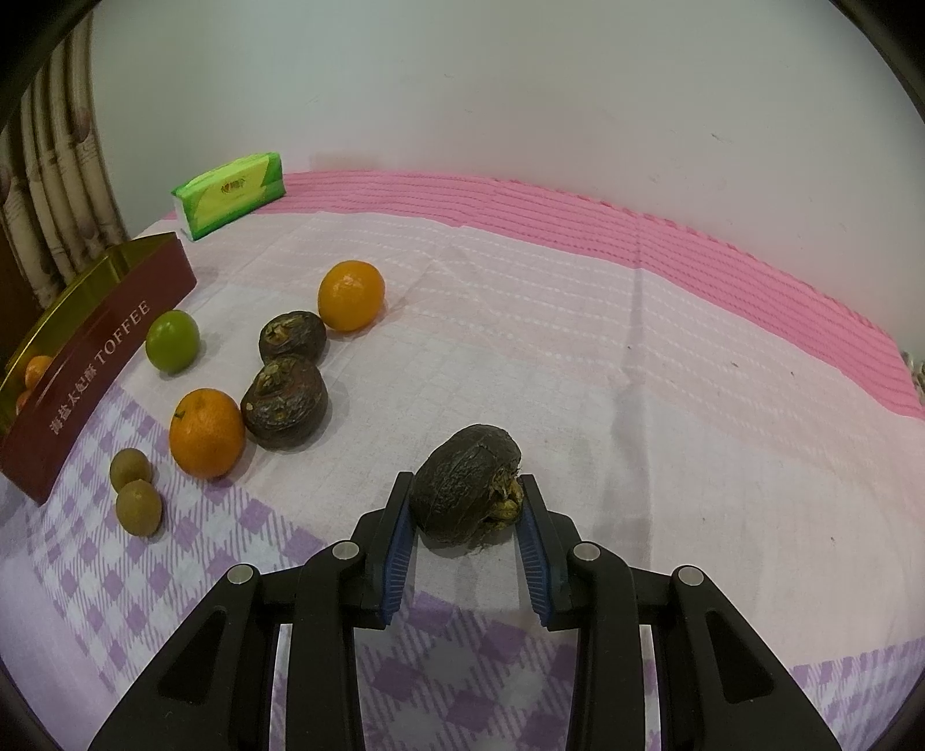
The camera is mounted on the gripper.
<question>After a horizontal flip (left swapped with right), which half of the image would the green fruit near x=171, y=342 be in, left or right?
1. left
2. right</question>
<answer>2. right</answer>
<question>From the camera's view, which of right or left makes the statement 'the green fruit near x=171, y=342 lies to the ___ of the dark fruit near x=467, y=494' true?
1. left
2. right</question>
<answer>1. left</answer>
